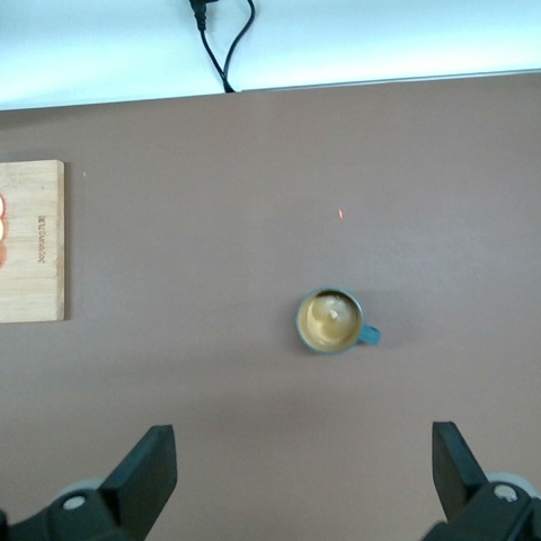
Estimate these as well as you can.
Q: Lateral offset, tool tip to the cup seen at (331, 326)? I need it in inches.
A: 0.5 inches to the right
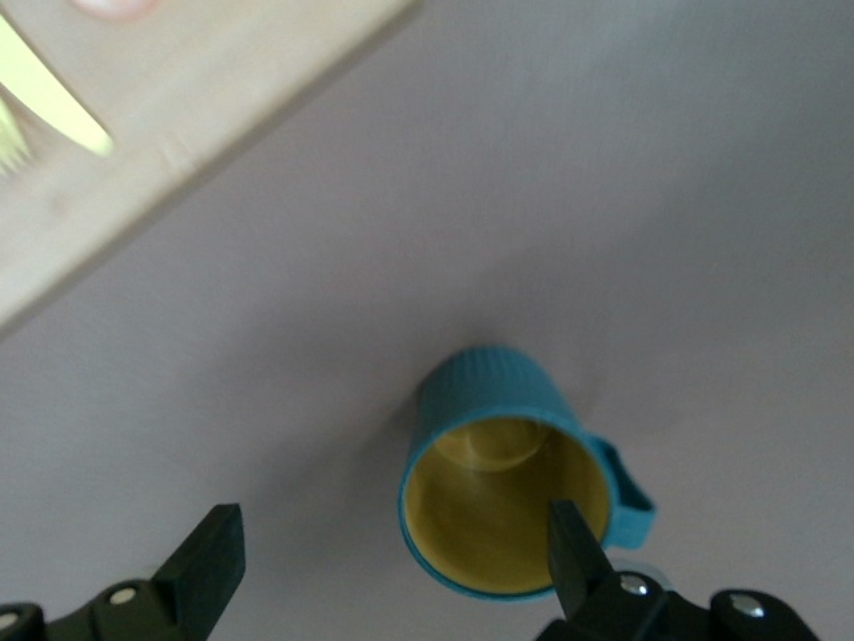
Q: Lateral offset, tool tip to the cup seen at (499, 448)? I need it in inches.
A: 1.9 inches to the right
